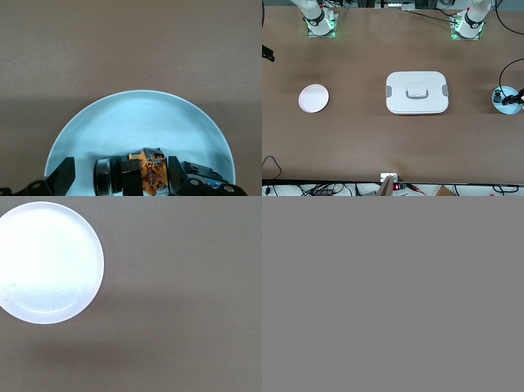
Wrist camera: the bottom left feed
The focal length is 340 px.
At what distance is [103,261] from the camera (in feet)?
1.69

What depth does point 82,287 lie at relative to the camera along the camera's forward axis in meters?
0.52

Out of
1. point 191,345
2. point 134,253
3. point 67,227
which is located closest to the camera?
point 67,227

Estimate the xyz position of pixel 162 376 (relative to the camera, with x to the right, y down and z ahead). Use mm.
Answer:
(52, 142, 583)

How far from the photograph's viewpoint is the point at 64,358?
552 mm

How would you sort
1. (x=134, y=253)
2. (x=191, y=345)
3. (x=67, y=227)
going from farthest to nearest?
1. (x=191, y=345)
2. (x=134, y=253)
3. (x=67, y=227)

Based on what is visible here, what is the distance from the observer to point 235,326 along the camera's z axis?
58.5cm

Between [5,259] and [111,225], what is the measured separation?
170 mm

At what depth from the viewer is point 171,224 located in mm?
538

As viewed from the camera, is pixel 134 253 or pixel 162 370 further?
pixel 162 370

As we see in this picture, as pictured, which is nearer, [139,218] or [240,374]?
[139,218]

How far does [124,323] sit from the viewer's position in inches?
21.89

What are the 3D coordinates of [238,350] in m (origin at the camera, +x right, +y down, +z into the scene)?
(0.179, 0.096, 0.595)

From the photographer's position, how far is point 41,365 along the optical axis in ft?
1.80

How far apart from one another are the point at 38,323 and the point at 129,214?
21.9 cm

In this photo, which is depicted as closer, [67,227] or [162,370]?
[67,227]

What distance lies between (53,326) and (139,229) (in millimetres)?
204

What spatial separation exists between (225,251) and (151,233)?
12.1 centimetres

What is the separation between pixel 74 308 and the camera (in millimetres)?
524

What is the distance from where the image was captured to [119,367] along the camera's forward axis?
0.57 meters

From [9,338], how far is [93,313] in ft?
0.48

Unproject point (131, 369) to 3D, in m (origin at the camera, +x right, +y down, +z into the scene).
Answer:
(0.000, 0.129, 0.573)

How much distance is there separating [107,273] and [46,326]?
13.1cm
